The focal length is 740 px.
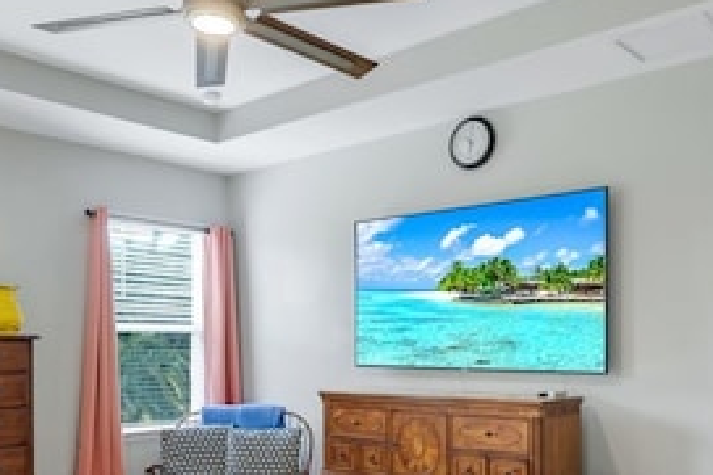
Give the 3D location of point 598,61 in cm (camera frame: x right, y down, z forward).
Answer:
(109, -76, 359)

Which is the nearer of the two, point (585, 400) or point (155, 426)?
point (585, 400)

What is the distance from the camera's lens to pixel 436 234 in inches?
172

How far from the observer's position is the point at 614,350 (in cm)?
368

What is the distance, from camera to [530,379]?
12.9 feet

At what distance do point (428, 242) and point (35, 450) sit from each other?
8.46 feet

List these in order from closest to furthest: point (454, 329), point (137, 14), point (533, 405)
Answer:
point (137, 14)
point (533, 405)
point (454, 329)

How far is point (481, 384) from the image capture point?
4122 mm

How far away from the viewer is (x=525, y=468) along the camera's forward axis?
3.36 metres

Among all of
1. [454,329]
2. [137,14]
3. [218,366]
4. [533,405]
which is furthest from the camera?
[218,366]

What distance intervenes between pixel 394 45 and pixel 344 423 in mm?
2003

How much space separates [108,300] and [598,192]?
2.93 metres

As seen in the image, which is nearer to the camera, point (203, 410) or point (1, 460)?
point (1, 460)

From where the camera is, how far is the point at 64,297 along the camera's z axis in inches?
178

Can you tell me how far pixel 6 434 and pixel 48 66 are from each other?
1.90 m

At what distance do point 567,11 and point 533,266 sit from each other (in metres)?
1.24

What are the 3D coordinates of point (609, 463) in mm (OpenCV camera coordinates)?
(1254, 1130, 3610)

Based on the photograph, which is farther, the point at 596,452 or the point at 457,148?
the point at 457,148

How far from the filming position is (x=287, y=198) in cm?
525

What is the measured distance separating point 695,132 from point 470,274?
4.22ft

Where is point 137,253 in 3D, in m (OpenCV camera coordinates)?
(-1.50, 0.13, 5.08)

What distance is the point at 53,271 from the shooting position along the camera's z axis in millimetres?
4487

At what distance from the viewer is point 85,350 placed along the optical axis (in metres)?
4.53
